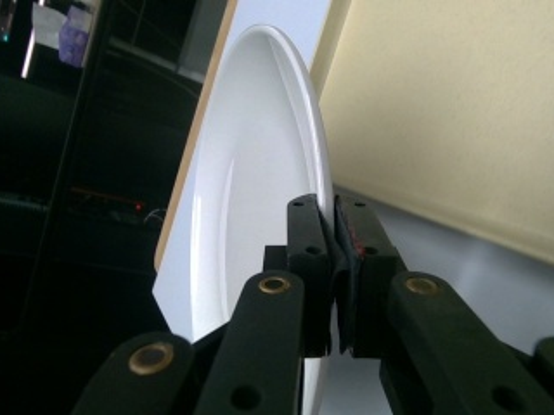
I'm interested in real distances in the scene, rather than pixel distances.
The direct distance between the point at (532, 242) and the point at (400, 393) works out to 10.5 cm.
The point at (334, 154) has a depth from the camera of 24.7 cm.
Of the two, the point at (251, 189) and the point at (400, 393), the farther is the point at (251, 189).
